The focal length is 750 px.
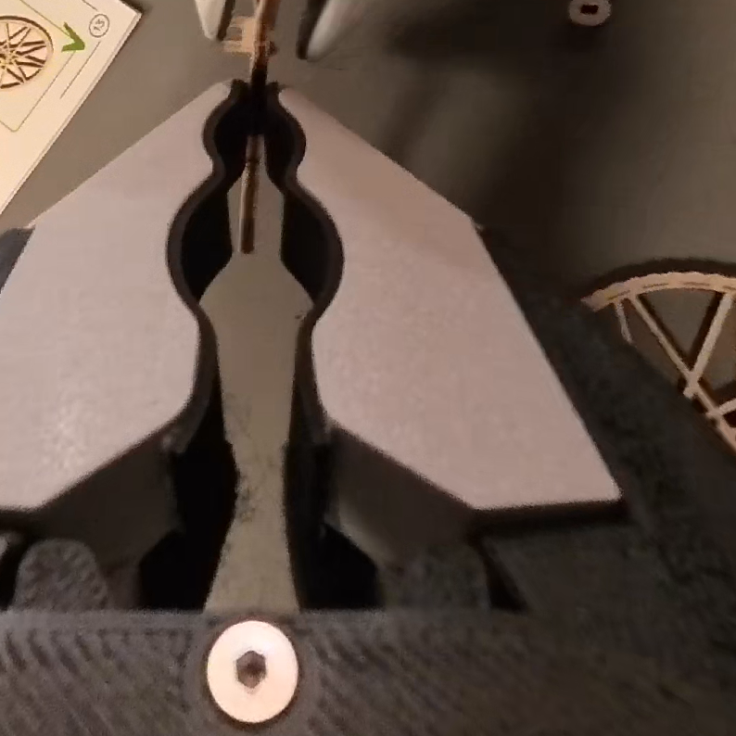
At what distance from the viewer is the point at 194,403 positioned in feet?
0.25

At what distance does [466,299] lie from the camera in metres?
0.09

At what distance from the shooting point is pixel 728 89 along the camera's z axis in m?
0.15

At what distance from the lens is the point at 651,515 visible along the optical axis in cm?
7.4

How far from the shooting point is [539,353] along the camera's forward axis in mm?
85

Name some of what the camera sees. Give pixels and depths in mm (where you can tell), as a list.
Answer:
- thin wooden strip (247, 190)
- small wooden cross pin (259, 27): 124 mm
